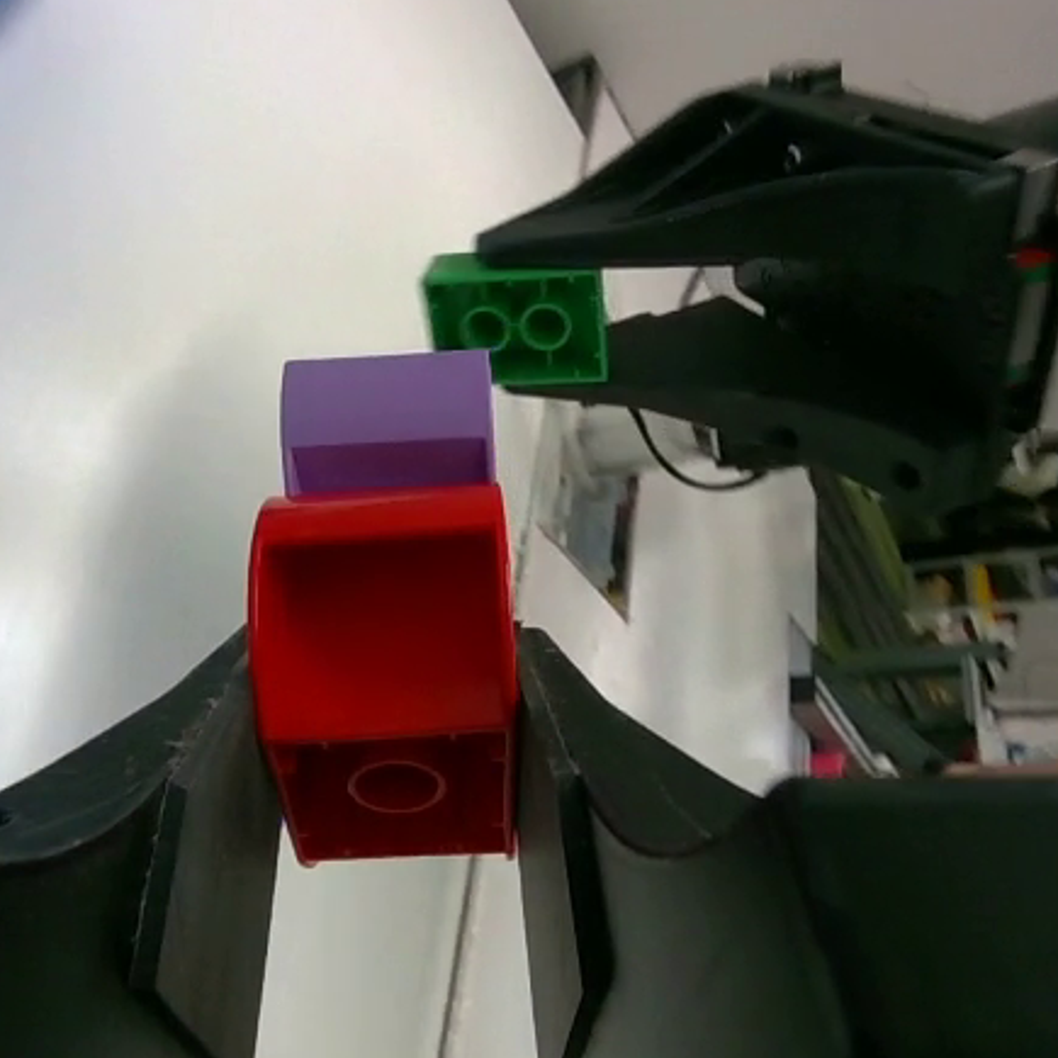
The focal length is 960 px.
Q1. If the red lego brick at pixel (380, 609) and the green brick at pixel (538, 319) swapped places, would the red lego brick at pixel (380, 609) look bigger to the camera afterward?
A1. no

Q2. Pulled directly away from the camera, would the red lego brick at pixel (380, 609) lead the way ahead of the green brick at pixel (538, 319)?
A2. no

